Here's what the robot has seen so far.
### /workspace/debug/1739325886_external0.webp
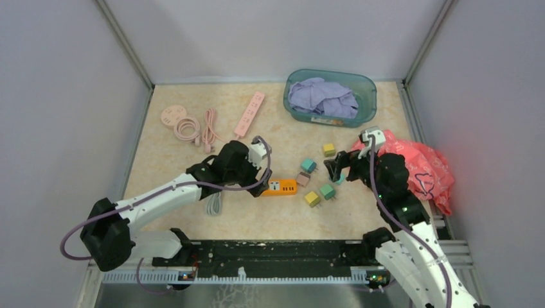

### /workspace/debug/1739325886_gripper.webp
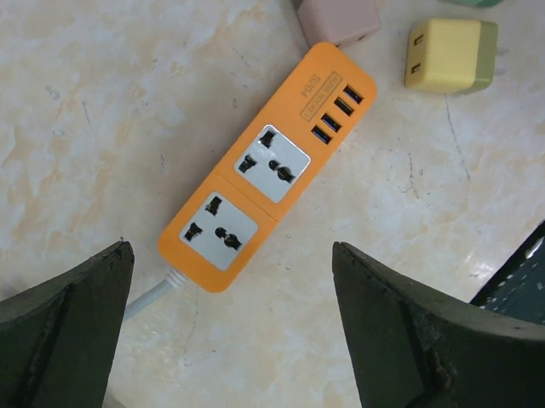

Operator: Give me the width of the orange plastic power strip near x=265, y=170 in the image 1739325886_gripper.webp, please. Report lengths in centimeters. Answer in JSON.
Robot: {"value_cm": 5}
